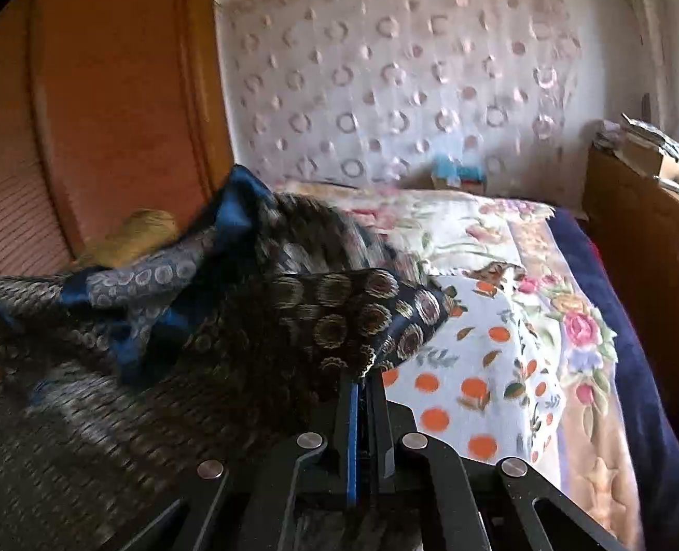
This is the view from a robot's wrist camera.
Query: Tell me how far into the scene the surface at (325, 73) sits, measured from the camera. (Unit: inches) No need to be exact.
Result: About 67 inches
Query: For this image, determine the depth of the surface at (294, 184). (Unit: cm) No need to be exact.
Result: About 149 centimeters
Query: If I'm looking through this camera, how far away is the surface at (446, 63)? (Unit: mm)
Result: About 1486 millimeters
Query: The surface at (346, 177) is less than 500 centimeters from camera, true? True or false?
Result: True
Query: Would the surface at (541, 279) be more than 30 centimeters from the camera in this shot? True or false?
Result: True
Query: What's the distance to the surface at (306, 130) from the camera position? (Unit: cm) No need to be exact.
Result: About 194 centimeters
